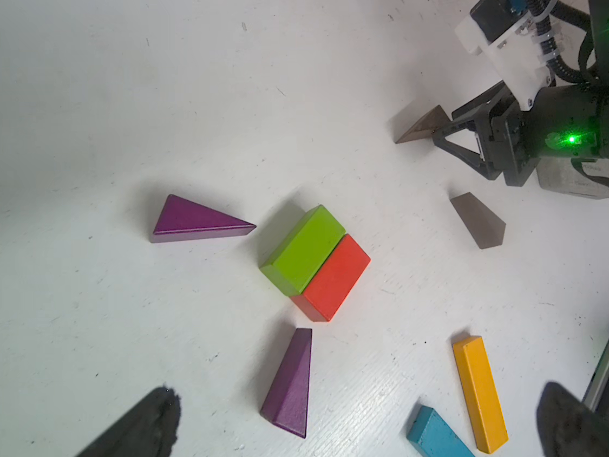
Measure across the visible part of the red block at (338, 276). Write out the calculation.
Physical size ≈ 6.2 cm
Opposite edges: (306, 314), (362, 250)
Size in pixels = √((362 - 306)² + (314 - 250)²) = 85 px
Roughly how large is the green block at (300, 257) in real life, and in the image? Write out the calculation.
Physical size ≈ 6.4 cm
Opposite edges: (276, 286), (334, 218)
Size in pixels = √((334 - 276)² + (286 - 218)²) = 89 px
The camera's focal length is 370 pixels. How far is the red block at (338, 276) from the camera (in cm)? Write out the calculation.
Distance from the camera = focal length × physical size / size in pixels = 370 × 6.2 / 85 = 27.0 cm
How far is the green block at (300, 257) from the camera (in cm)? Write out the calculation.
Distance from the camera = focal length × physical size / size in pixels = 370 × 6.4 / 89 = 26.6 cm
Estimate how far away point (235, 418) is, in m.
0.244
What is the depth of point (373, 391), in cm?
30.0
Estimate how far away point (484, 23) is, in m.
0.296
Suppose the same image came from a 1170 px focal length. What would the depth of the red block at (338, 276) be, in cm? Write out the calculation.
Distance from the camera = focal length × physical size / size in pixels = 1170 × 6.2 / 85 = 85.3 cm
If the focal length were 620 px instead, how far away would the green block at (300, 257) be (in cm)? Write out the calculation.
Distance from the camera = focal length × physical size / size in pixels = 620 × 6.4 / 89 = 44.6 cm
